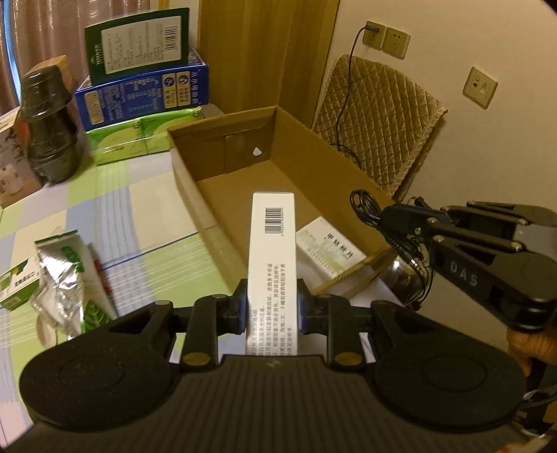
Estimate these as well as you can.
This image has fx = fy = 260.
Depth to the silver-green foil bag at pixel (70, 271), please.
26.1 cm.
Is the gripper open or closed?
The gripper is closed around a white box.
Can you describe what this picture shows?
A black gripper holds a slim white box in front of an open cardboard box on a patterned tablecloth, with other packages on the table and a second black gripper device on the right.
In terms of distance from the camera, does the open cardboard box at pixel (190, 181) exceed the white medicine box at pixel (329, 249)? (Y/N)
N.
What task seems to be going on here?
Packing items into a cardboard box
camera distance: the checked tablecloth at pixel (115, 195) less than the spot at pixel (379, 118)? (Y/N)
Y.
